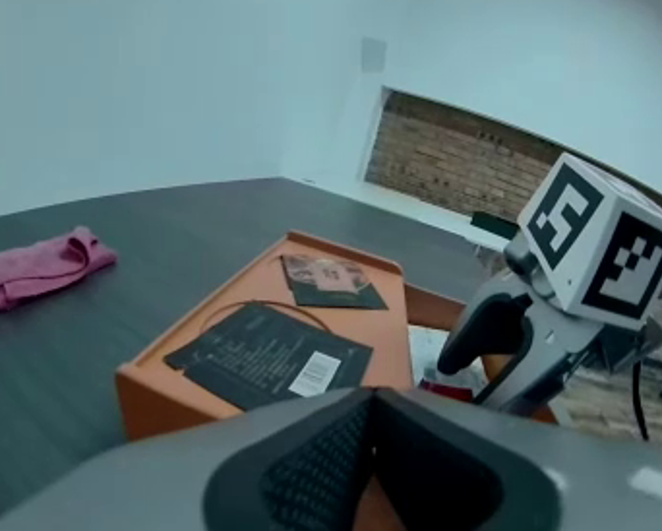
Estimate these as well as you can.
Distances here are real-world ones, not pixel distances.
The straight-line distance between pixel x=403, y=22 and pixel x=293, y=14 is 1041 mm.
In this image, the depth of pixel x=424, y=233 is roughly 872 mm.
From the camera's viewpoint, the closer of pixel x=403, y=22 and pixel x=163, y=225 is pixel x=163, y=225.
Of pixel x=568, y=62 and pixel x=256, y=388, the shallower in depth is pixel x=256, y=388.
